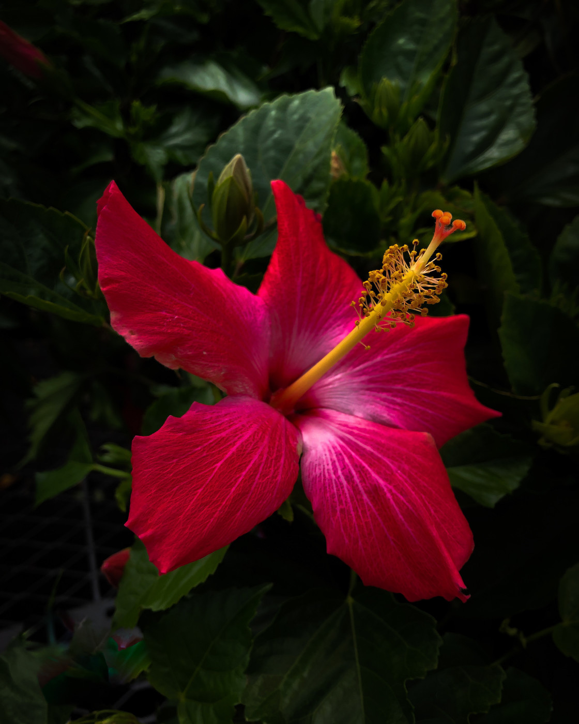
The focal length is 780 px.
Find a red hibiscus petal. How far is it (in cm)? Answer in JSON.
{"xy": [178, 305], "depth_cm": 20.0}
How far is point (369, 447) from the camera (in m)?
0.211
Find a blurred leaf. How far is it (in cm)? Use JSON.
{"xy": [278, 152], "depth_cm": 26.8}
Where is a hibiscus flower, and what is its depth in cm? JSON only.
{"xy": [284, 421], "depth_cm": 21.2}
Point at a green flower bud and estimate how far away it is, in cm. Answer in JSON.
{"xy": [233, 202], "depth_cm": 23.8}
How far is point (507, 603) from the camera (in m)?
0.246
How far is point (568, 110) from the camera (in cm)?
31.8
